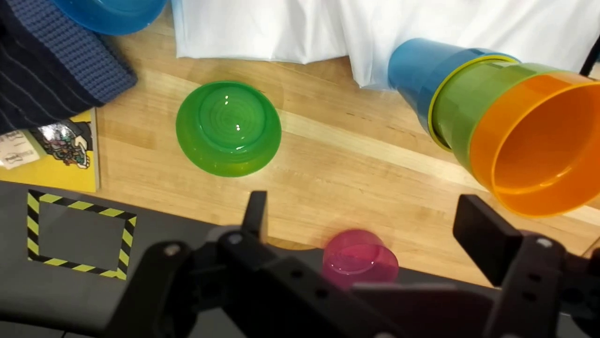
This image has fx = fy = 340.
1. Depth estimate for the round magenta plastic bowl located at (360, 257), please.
56.6cm.
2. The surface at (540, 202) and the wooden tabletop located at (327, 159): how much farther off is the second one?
24.2cm.
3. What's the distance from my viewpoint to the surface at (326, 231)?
53.8cm.
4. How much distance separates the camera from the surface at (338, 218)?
52.7cm.
